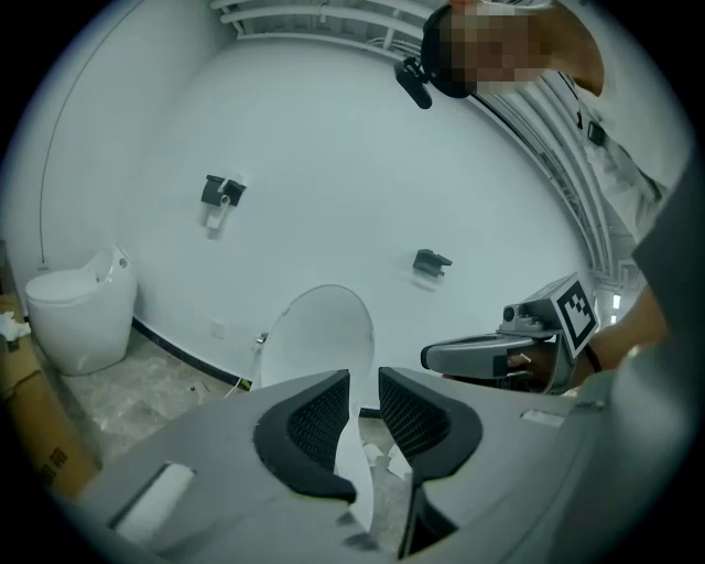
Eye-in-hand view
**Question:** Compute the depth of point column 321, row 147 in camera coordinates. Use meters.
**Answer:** 0.69 m

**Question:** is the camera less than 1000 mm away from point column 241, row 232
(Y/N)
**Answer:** Y

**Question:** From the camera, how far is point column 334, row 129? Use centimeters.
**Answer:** 68 cm

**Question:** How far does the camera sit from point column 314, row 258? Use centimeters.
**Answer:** 76 cm

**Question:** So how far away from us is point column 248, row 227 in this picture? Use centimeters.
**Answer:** 69 cm

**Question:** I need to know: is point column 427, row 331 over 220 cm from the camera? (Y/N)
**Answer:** N

